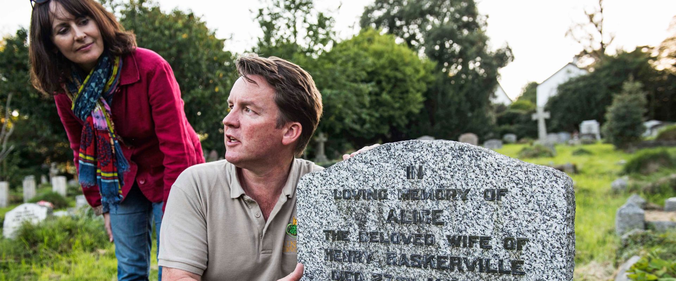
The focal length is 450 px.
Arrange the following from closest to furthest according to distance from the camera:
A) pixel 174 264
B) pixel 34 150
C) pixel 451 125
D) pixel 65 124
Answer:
pixel 174 264 → pixel 65 124 → pixel 34 150 → pixel 451 125

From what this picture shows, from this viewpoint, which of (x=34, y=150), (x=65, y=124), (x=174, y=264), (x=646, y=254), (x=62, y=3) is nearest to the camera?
(x=174, y=264)

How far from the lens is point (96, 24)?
2203 mm

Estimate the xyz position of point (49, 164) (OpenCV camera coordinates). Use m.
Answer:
(-10.46, 0.87, 16.47)

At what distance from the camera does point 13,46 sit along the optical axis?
7312 millimetres

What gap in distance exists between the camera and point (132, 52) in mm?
2322

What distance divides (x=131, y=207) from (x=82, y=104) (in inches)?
23.1

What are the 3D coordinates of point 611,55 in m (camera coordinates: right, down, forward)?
(14.62, -4.53, 24.28)

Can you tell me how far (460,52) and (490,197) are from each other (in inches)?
1027

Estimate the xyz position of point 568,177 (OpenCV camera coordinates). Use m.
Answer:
(0.74, 0.12, 1.46)

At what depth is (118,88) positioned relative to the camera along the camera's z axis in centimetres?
231

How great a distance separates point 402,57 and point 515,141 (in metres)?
7.82

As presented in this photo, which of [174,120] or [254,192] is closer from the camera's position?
[254,192]

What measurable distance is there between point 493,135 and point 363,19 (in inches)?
417

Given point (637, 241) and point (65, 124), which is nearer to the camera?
point (65, 124)

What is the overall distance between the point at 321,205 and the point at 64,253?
434 cm

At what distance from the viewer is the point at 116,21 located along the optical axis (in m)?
2.35

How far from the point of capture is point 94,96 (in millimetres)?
2238

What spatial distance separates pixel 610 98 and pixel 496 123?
21.0 ft

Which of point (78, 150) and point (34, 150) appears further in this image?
point (34, 150)

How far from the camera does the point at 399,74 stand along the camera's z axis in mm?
21875

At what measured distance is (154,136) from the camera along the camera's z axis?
2412mm

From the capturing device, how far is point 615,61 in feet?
77.7
